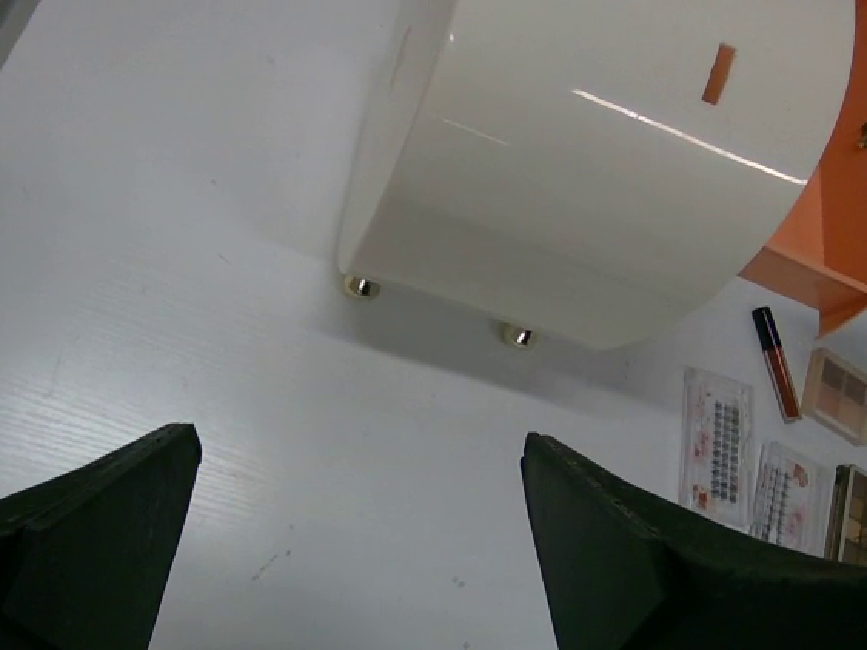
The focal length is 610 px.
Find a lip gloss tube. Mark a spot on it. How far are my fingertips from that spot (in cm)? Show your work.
Where the fingertips would meet: at (355, 443), depth ≈ 14.9 cm
Lip gloss tube: at (761, 314), depth ≈ 53.3 cm
Ahead = object depth − fingertip depth = 53.3 − 14.9 = 38.4 cm
Right of the fingertips ≈ 34.5 cm
Down from the fingertips ≈ -7.0 cm
Straight-line distance = √(ahead² + right² + down²) = √(38.4² + 34.5² + (-7.0)²) = 52.1 cm
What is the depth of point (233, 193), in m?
0.421
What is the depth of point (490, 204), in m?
0.253
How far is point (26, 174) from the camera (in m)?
0.382
